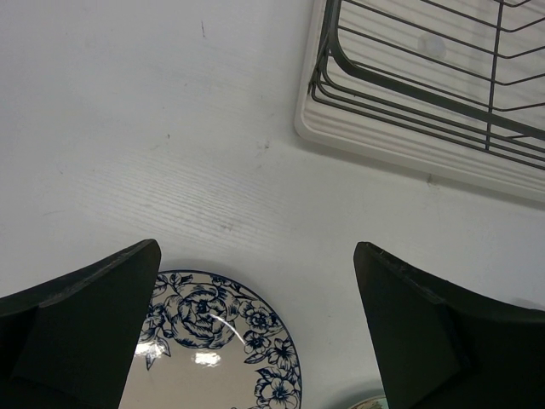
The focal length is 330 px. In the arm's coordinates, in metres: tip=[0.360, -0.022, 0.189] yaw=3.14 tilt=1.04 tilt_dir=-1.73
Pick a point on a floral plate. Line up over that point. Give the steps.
Floral plate: pixel (216, 349)
Going straight down, the gripper lands at: (218, 251)
Offset right in the picture ≈ -0.001 m
Offset up in the picture ≈ -0.088 m
Picture right, in the arm's axes = (cos(yaw), sin(yaw)) = (cos(3.14), sin(3.14)) = (-1.000, 0.002)
Picture up, in the arm's axes = (-sin(yaw), cos(yaw)) = (-0.002, -1.000)
Move = offset right × picture right + offset up × picture up = -0.001 × (-1.000, 0.002) + (-0.088) × (-0.002, -1.000) = (0.001, 0.088) m
New position = tip + move = (0.360, -0.022) + (0.001, 0.088) = (0.361, 0.066) m
Distance to move = √(0.001² + 0.088²) = 0.088 m
Lined up before the move (within 0.02 m)? 0.088 ≥ 0.02, so no
